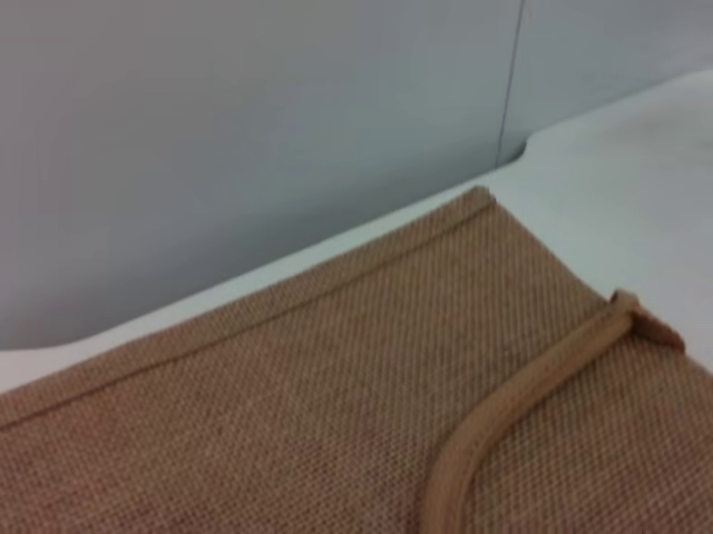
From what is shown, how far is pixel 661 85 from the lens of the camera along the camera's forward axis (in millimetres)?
600

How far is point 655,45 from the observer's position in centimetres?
56.8

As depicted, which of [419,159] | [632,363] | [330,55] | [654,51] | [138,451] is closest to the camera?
[138,451]

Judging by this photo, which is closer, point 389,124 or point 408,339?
point 408,339

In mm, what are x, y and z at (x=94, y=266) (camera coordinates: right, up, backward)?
(-126, 2, -338)

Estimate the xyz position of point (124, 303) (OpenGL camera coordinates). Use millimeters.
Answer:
(-119, -18, -360)

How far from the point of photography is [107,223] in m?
0.331

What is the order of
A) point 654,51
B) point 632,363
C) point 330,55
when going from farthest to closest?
point 654,51 > point 330,55 > point 632,363

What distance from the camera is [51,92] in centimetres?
28.6

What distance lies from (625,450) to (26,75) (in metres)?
0.283

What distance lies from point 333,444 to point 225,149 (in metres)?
0.166

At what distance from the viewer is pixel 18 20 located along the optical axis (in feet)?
0.867

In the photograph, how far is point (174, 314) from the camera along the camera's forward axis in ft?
1.098

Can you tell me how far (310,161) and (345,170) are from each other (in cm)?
2.9

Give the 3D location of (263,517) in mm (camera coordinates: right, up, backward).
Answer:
(-31, -89, -244)

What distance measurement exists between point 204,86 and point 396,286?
13.7cm

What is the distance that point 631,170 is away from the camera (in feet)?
1.518

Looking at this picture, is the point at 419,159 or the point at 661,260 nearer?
the point at 661,260

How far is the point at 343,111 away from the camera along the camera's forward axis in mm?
387

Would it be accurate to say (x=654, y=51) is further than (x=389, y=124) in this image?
Yes

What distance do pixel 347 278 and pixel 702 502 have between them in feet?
0.607

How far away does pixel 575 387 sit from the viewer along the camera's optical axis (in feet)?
0.979

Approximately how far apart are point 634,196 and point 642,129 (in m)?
0.113
